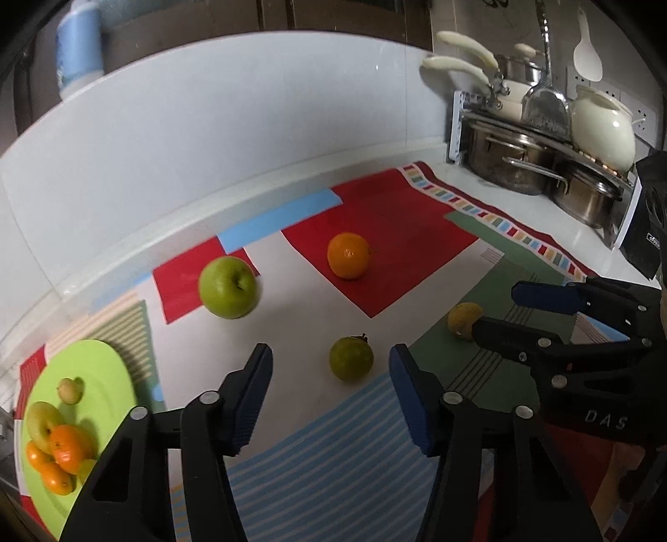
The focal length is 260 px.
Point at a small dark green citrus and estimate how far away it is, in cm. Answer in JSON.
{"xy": [351, 359], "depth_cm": 14.9}
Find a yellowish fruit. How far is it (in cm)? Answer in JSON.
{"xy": [462, 320], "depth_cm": 16.4}
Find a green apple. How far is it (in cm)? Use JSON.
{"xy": [228, 287], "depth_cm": 18.2}
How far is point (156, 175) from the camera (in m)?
0.213
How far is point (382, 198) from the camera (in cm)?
32.4
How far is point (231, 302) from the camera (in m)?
0.184
